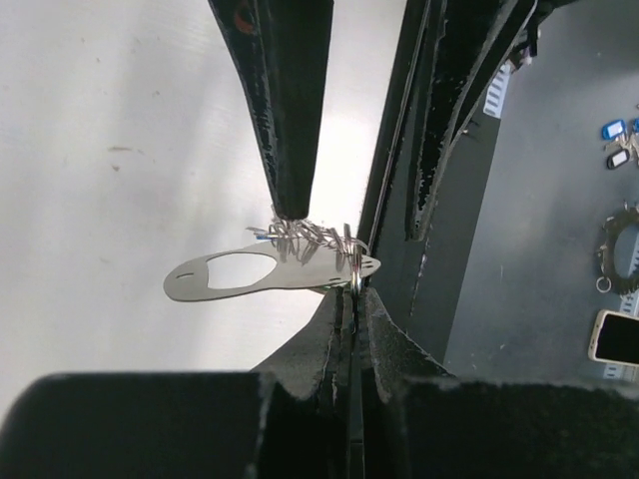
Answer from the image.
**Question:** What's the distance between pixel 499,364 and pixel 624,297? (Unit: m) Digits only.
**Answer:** 0.266

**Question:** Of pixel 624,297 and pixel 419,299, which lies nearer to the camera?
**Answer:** pixel 419,299

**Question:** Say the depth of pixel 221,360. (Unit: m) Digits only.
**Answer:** 0.426

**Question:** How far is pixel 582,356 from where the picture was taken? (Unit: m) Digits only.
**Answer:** 0.619

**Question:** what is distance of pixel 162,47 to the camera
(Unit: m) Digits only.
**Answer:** 0.380

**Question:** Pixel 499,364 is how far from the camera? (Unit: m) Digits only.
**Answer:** 0.559

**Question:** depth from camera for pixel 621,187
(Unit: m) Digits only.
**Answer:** 0.612

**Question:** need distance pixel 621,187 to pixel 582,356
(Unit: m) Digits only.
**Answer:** 0.265

